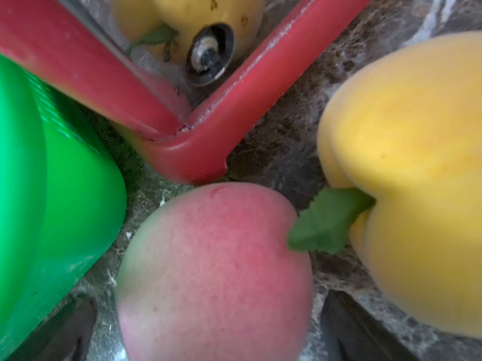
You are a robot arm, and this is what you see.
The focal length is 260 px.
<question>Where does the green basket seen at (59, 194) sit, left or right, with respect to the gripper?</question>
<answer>Left.</answer>
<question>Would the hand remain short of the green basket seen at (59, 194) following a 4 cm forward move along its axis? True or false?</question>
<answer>False.</answer>
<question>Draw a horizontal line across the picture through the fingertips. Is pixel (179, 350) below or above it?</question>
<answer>Below.</answer>
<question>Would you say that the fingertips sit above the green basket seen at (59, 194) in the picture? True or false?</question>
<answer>False.</answer>
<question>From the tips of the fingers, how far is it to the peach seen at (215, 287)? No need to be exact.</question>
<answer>About 2 cm.</answer>
